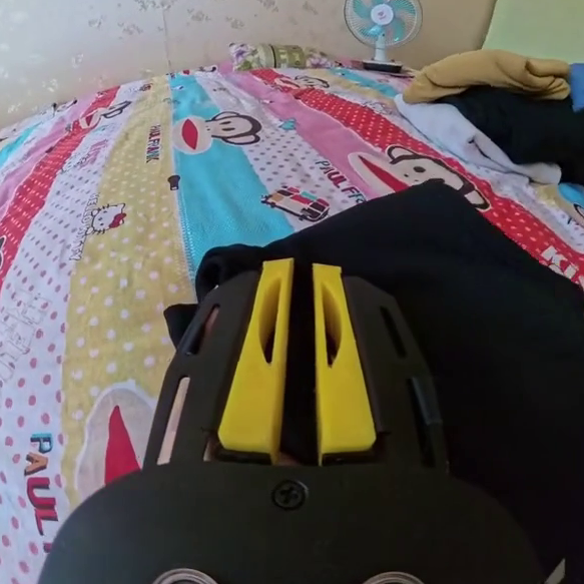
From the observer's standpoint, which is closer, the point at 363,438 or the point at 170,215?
the point at 363,438

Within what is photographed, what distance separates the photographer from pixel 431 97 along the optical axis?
53.5 cm

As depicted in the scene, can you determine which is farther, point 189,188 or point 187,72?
point 187,72

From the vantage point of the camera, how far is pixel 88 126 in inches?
25.66

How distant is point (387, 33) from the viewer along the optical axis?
3.450 ft

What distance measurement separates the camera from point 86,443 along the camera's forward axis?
0.156m

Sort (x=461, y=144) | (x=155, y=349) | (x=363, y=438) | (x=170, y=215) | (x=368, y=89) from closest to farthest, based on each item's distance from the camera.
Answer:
(x=363, y=438), (x=155, y=349), (x=170, y=215), (x=461, y=144), (x=368, y=89)

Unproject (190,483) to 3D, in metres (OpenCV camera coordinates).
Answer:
(-0.021, 0.040, 0.050)

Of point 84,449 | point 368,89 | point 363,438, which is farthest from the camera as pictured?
point 368,89

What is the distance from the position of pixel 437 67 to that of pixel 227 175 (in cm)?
55.6

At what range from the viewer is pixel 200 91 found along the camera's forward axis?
81.4cm

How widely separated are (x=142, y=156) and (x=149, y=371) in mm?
432

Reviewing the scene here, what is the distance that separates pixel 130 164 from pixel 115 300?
321 mm

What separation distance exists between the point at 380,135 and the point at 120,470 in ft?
2.214

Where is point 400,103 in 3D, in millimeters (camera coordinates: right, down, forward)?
(299, -522, 645)

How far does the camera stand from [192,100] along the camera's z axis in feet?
2.370

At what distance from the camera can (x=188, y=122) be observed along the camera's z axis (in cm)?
56.8

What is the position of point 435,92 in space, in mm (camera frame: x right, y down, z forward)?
(339, -472, 517)

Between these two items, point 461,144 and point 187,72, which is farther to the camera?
point 187,72

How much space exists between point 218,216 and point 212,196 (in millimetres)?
51

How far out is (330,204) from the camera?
36.4cm

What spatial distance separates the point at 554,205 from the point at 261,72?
123.6cm

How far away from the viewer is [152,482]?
0.160 ft
